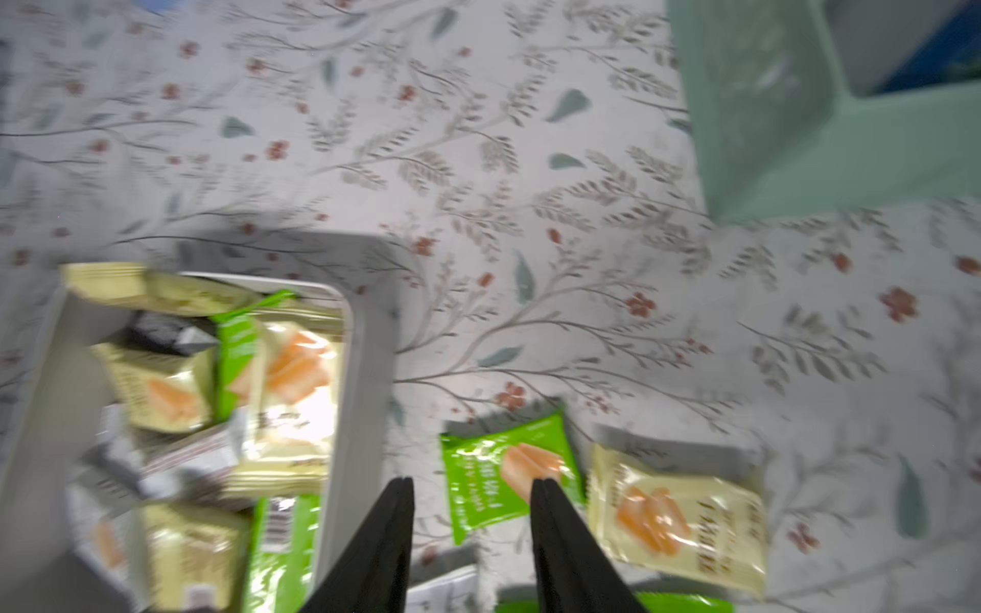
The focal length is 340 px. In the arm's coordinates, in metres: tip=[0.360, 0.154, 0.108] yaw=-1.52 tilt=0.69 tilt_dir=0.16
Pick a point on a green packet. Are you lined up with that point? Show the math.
Green packet: pixel (499, 477)
Where the gripper would land if lowered straight down: (492, 440)
Gap right in the image ~ 0.003 m
Gap up in the image ~ -0.017 m
Image right, in the arm's axes = (cos(yaw), sin(yaw)) = (cos(-1.52), sin(-1.52)) = (0.051, -0.999)
Image up, in the arm's axes = (-sin(yaw), cos(yaw)) = (0.999, 0.051)
Move = gap right * image right + gap up * image up = 0.003 * (0.051, -0.999) + (-0.017) * (0.999, 0.051) = (-0.017, -0.004) m
Target = tip + move = (0.360, 0.154) + (-0.017, -0.004) = (0.343, 0.150) m
Length of the move = sqrt((-0.017)**2 + (-0.004)**2) = 0.017 m
Lined up (within 0.02 m)? 0.017 < 0.02, so yes
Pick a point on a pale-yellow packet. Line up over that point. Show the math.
Pale-yellow packet: pixel (679, 514)
Where the gripper would land if lowered straight down: (492, 440)
Gap right in the image ~ 0.093 m
Gap up in the image ~ -0.029 m
Image right, in the arm's axes = (cos(yaw), sin(yaw)) = (cos(-1.52), sin(-1.52)) = (0.051, -0.999)
Image up, in the arm's axes = (-sin(yaw), cos(yaw)) = (0.999, 0.051)
Move = gap right * image right + gap up * image up = 0.093 * (0.051, -0.999) + (-0.029) * (0.999, 0.051) = (-0.024, -0.094) m
Target = tip + move = (0.360, 0.154) + (-0.024, -0.094) = (0.336, 0.060) m
Length of the move = sqrt((-0.024)**2 + (-0.094)**2) = 0.097 m
Lined up already (within 0.02 m)? 0.097 >= 0.02, so no
